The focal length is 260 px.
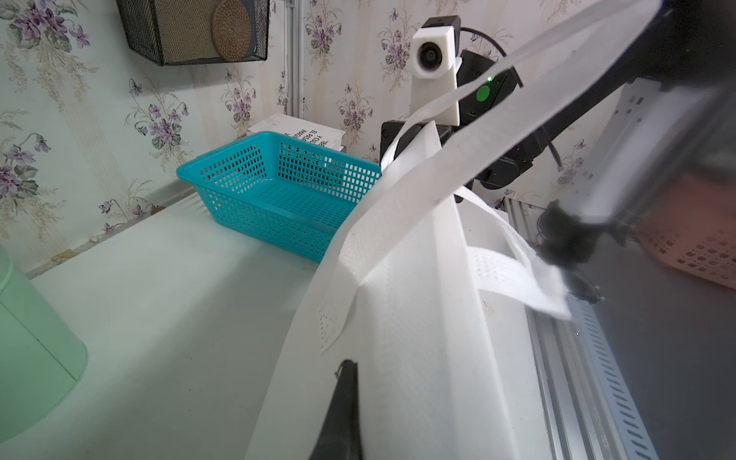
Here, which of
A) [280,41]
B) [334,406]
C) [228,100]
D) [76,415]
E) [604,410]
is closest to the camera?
[334,406]

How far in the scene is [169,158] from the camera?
545mm

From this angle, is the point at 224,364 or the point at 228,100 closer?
the point at 224,364

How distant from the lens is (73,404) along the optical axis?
0.264 m

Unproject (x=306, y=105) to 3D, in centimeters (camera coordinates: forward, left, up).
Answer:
(88.3, 19.4, 38.9)

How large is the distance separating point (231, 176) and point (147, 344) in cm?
32.3

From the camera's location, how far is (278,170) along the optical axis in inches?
25.46

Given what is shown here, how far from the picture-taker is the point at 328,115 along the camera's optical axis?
87.6 cm

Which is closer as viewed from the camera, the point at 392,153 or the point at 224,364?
the point at 392,153

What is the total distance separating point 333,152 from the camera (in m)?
0.591

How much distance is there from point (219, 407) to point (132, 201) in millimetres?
425

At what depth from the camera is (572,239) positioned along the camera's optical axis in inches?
17.68

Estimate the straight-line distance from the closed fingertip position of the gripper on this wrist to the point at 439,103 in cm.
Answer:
20.7

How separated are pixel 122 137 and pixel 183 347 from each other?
1.236 feet

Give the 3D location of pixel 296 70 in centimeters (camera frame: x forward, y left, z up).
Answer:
(81.8, 21.2, 46.5)

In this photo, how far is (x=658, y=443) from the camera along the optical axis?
0.333 m

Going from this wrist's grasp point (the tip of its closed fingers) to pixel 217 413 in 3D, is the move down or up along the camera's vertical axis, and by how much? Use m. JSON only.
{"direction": "down", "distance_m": 0.138}

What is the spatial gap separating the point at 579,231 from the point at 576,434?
27.8cm

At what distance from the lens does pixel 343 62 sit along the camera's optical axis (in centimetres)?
77.9

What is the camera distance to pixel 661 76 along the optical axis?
12.32 inches

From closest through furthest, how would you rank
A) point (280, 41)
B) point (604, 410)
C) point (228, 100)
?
point (604, 410), point (228, 100), point (280, 41)

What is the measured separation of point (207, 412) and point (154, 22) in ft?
1.588

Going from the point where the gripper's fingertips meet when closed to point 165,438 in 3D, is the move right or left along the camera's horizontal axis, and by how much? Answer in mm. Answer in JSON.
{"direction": "left", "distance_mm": 197}

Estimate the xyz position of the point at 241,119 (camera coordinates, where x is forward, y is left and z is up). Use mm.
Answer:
(706, 333, 276)

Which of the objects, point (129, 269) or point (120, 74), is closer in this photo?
point (129, 269)

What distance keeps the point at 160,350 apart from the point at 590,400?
0.577 metres

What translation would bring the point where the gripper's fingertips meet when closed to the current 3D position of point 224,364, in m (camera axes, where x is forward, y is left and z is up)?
(0.220, 0.170, -0.107)
